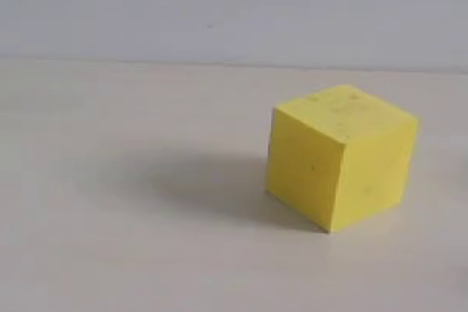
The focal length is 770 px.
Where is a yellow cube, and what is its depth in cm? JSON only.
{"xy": [342, 155], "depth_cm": 42.6}
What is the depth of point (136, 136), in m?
0.56
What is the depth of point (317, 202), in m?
0.46
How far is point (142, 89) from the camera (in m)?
0.62
